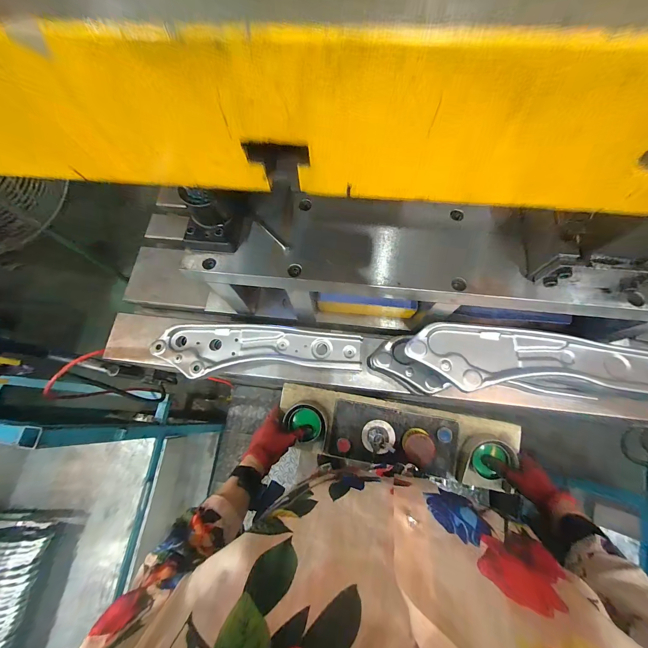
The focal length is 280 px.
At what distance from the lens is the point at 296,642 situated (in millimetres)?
170

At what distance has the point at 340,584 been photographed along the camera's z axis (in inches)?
7.70

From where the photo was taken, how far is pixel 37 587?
735 millimetres

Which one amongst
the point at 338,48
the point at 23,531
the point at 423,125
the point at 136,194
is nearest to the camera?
the point at 338,48

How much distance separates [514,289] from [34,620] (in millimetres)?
1335

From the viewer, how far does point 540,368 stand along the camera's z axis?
49.9 centimetres

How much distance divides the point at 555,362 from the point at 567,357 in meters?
0.02

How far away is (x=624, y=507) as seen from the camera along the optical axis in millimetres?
1195

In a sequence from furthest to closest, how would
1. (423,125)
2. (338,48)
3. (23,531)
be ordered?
(23,531), (423,125), (338,48)

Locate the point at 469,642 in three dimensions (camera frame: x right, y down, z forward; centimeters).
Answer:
(8.5, 18.6, 16.5)

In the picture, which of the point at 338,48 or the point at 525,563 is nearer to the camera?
the point at 338,48

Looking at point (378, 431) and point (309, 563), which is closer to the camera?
point (309, 563)

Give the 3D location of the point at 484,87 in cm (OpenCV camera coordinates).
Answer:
(7.2, -10.6, 12.7)

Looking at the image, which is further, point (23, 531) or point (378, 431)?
point (23, 531)

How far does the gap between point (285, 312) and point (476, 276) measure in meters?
0.38

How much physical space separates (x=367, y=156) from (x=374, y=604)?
0.28 m

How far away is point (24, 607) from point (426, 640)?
111.7 centimetres

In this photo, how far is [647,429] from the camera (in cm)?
72.4

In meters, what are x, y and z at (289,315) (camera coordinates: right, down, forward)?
(-0.076, -0.018, 0.627)

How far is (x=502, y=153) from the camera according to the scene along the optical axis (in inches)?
6.18

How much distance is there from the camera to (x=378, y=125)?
0.15 m

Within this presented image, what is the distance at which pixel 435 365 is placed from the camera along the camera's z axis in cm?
47.6

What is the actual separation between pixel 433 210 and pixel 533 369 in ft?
1.07
